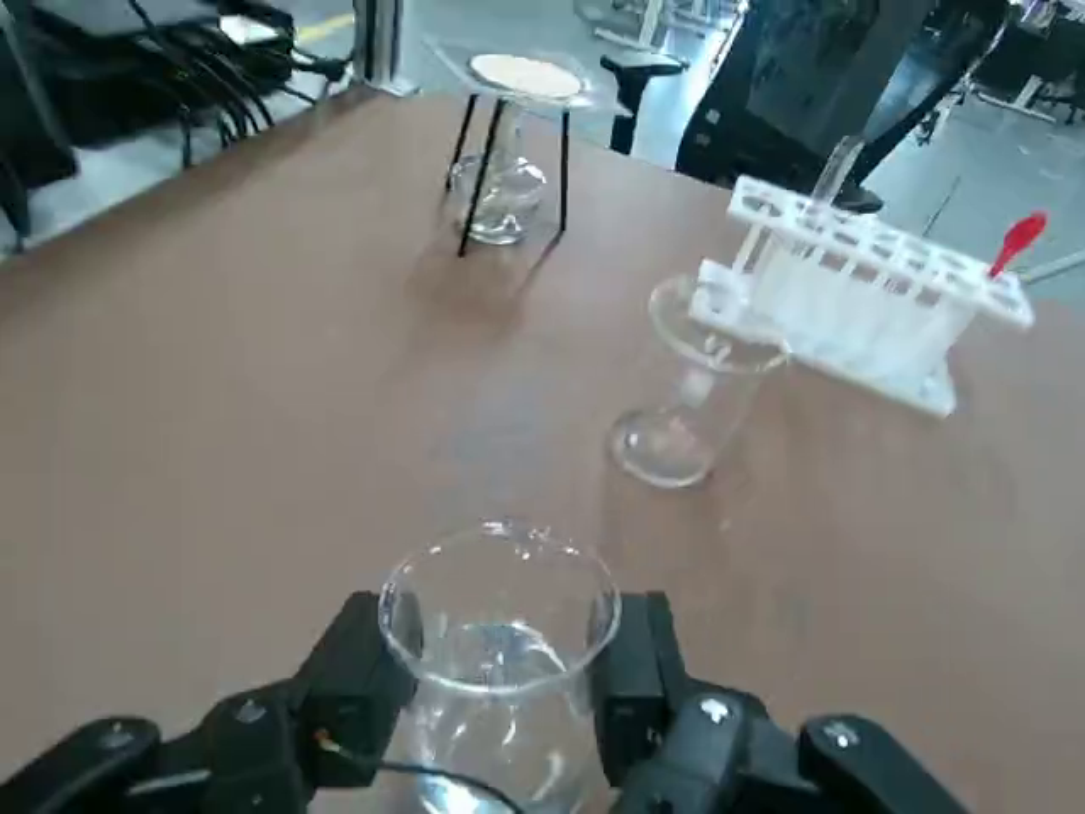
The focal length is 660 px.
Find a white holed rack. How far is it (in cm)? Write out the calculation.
Location: (868, 304)
Endpoints: (834, 375), (893, 229)
Size in pixels = √((893 − 834)² + (375 − 229)²) = 157 px
True size ≈ 11.7 cm
Distance from the camera = focal length × true size / size in pixels = 660 × 11.7 / 157 = 49.2 cm
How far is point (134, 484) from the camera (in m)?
0.316
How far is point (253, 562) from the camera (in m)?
0.300
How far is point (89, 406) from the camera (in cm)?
34.3
